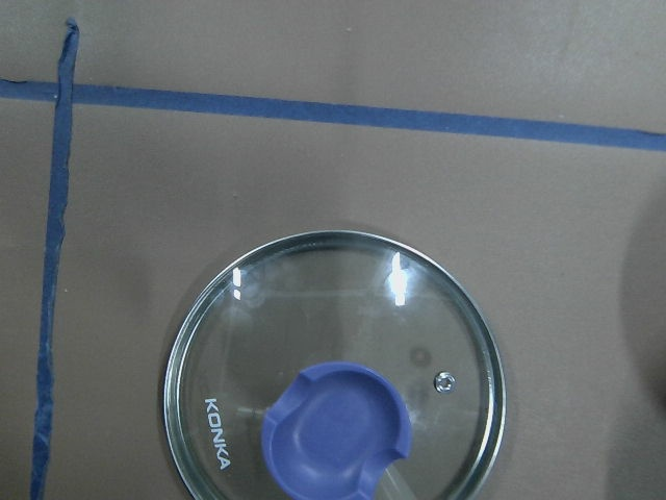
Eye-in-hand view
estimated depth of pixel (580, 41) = 24.9 cm
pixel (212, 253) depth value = 25.1 cm
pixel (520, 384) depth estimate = 25.4 cm
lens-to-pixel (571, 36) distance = 24.9 cm
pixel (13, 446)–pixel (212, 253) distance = 14.7 cm
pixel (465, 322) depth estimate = 25.2 cm
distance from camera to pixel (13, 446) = 25.3 cm
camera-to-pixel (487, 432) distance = 25.3 cm
